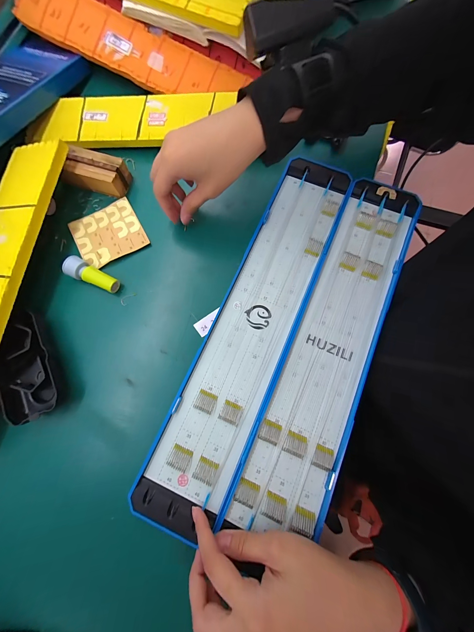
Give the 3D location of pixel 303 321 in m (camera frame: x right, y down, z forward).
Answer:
(0.077, 0.007, 0.269)

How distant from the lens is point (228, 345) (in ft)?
0.860

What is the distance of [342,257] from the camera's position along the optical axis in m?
0.283

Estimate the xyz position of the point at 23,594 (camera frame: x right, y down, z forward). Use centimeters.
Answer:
(-20.3, 26.5, 22.0)

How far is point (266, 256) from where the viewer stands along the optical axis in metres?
0.288

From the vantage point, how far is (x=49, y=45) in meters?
0.347

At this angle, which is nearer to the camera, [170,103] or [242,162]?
[242,162]

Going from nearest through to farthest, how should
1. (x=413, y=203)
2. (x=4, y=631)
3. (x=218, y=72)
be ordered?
(x=4, y=631) < (x=413, y=203) < (x=218, y=72)

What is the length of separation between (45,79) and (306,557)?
60.9 cm

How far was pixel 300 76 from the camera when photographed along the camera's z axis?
191mm

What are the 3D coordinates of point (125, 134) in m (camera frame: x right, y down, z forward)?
(-0.152, -0.247, 0.315)

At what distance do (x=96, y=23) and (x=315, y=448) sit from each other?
2.054 feet

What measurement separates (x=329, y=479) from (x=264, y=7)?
0.418 metres

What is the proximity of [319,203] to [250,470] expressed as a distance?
0.324m

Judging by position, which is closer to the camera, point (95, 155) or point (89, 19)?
point (95, 155)

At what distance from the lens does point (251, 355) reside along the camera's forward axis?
0.852ft

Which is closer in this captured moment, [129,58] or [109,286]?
[109,286]

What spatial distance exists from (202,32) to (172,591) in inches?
26.98

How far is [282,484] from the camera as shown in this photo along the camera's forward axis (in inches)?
8.96

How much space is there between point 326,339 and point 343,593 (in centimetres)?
20.4

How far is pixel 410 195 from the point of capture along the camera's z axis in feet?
0.968

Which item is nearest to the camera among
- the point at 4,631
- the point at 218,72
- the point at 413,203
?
the point at 4,631

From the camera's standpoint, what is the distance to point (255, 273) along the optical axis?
283 millimetres
